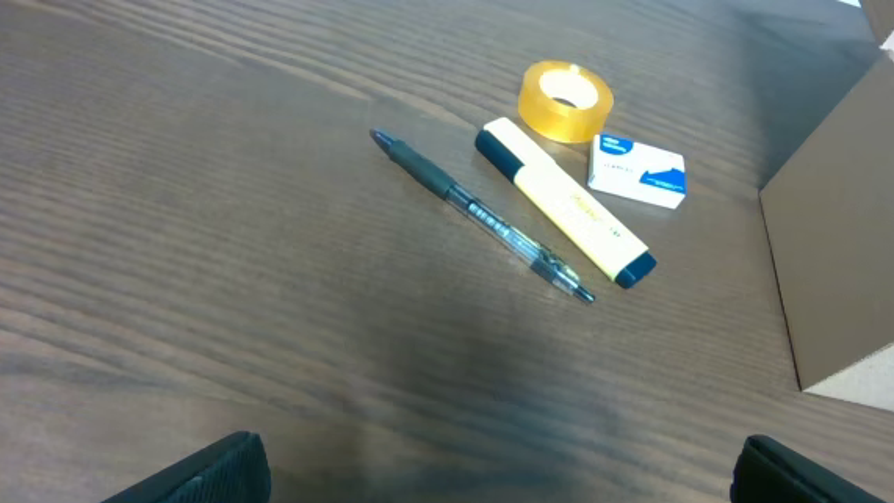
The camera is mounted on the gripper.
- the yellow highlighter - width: 2 centimeters
